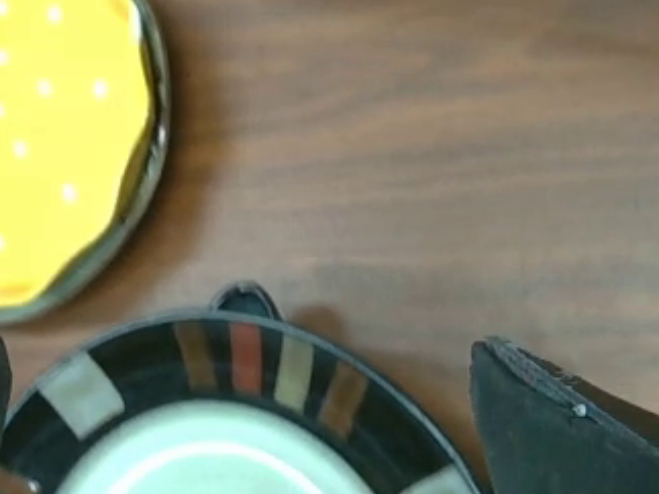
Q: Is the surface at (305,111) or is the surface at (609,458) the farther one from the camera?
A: The surface at (305,111).
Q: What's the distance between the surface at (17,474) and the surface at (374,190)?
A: 18.4 cm.
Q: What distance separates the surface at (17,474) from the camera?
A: 30.0 cm.
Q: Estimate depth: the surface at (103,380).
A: 29.3 cm.
